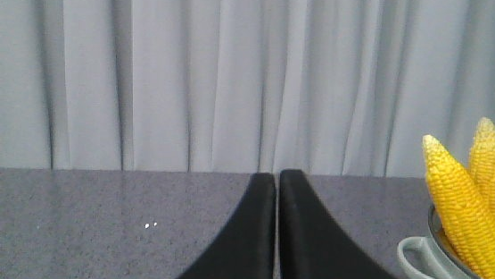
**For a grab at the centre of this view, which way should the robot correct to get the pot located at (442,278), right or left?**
right

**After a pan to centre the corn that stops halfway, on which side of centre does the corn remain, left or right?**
right

